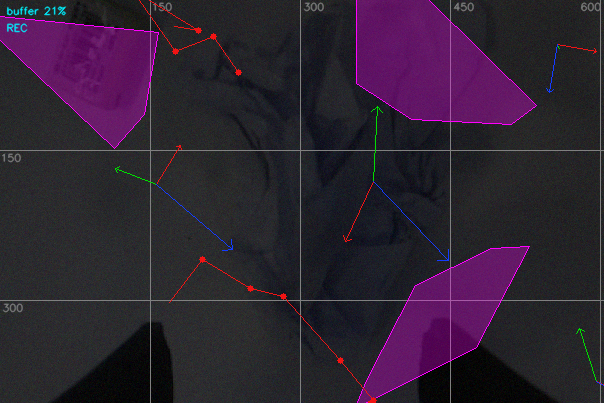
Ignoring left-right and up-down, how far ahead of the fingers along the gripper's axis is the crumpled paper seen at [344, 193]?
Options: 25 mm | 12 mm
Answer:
25 mm
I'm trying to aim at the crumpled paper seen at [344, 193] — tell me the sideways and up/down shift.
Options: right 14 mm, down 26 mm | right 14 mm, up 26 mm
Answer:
right 14 mm, up 26 mm
